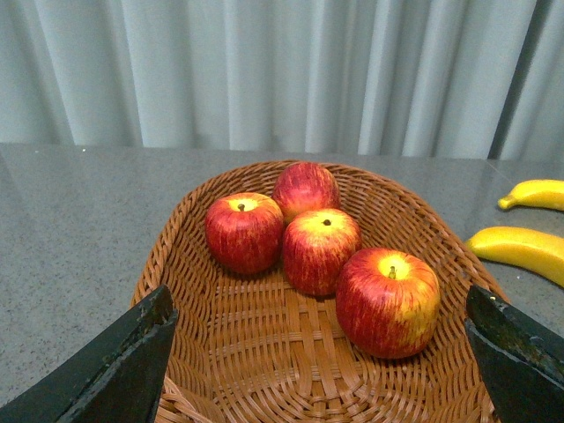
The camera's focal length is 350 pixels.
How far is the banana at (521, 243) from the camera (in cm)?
36.9
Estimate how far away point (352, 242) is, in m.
0.277
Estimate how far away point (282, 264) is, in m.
0.331
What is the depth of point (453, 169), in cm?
59.3
